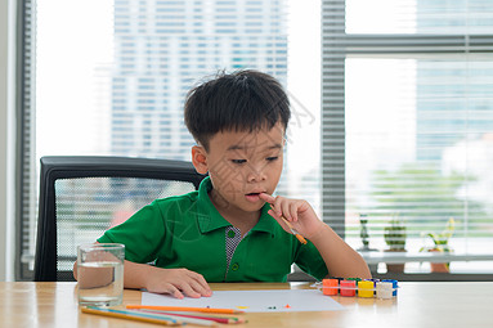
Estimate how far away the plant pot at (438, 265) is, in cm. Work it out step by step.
Edge pixels: (438, 248), (438, 272)
True size parallel to the image plane ≈ 10.1 cm
Size in pixels = 272 - 248 = 24 px
Focal length ≈ 580 px
Depth = focal length · true size / size in pixels = 580 · 10.1 / 24 = 244.1 cm
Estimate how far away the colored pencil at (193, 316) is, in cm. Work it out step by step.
Edge pixels: (130, 309), (241, 321)
True size parallel to the image plane ≈ 13.9 cm
Size in pixels = √((241 - 130)² + (321 - 309)²) = 112 px
Depth = focal length · true size / size in pixels = 580 · 13.9 / 112 = 72.0 cm
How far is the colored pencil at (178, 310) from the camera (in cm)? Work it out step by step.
Edge pixels: (126, 307), (243, 312)
True size parallel to the image plane ≈ 15.9 cm
Size in pixels = √((243 - 126)² + (312 - 307)²) = 117 px
Depth = focal length · true size / size in pixels = 580 · 15.9 / 117 = 78.8 cm
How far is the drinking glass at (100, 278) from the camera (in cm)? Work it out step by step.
Edge pixels: (100, 243), (100, 306)
True size parallel to the image plane ≈ 9.2 cm
Size in pixels = 306 - 243 = 63 px
Depth = focal length · true size / size in pixels = 580 · 9.2 / 63 = 84.7 cm
